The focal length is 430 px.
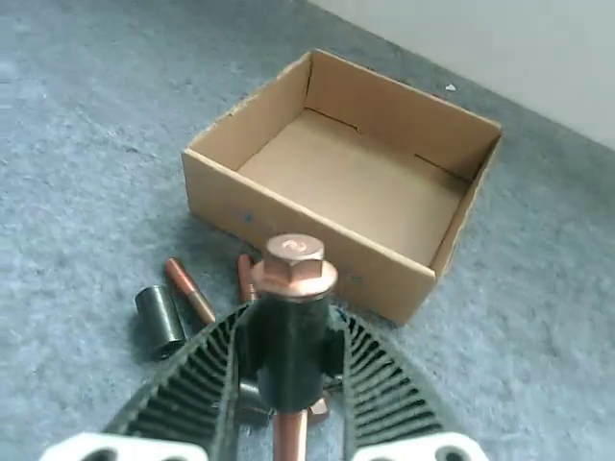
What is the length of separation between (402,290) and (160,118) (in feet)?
0.755

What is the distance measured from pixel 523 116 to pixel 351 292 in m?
0.279

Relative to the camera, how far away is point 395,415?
0.084 meters

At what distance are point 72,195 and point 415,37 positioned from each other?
35.8 cm

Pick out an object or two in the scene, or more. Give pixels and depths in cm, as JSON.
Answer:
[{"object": "cardboard box", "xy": [279, 213], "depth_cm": 23.0}, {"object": "copper hex-headed bolt", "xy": [293, 268], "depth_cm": 10.1}, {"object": "smooth black sleeve", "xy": [286, 360], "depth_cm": 11.0}]

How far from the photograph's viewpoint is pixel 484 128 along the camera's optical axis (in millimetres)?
301

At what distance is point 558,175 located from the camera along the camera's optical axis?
0.360 metres

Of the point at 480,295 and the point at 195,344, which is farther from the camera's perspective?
the point at 480,295

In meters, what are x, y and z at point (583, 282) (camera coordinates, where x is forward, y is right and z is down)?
(0.289, 0.176, 0.035)

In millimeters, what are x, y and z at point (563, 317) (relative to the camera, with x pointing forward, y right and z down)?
(268, 151, 54)

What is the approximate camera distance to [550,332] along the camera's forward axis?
0.260m

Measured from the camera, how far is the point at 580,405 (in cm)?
23.3

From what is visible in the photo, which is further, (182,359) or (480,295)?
(480,295)

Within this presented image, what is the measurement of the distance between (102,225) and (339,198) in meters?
0.152

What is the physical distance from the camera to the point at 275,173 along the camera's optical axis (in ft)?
1.020

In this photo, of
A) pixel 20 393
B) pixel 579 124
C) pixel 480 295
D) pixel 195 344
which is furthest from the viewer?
pixel 579 124

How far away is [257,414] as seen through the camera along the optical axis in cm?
20.5

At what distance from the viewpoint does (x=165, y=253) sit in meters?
0.256
